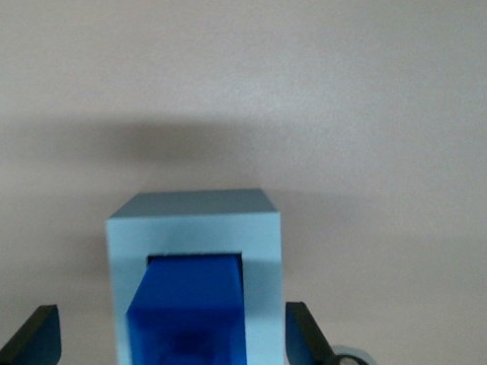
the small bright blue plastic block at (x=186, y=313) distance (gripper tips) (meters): 0.016
